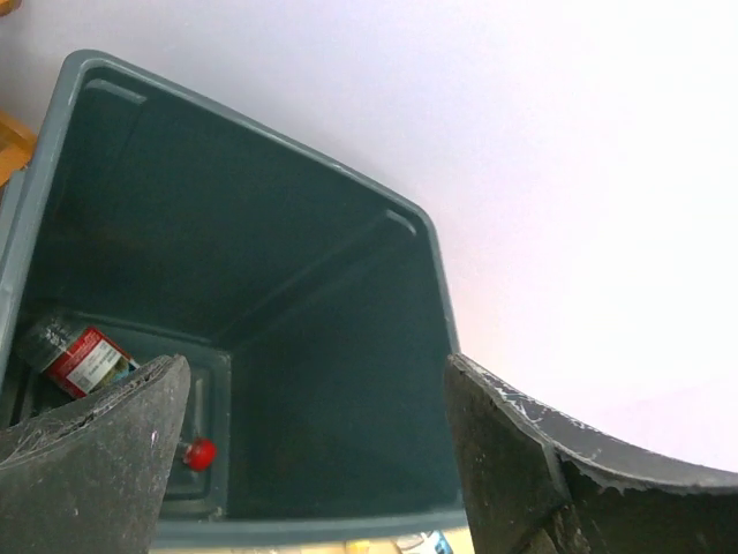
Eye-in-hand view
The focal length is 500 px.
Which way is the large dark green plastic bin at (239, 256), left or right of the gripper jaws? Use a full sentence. With respect to the fingers, the large dark green plastic bin at (239, 256) is located on the left.
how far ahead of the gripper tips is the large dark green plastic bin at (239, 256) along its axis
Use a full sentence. Counting only the direction the gripper points, the large dark green plastic bin at (239, 256) is ahead of the jaw tips by 25.6 centimeters.
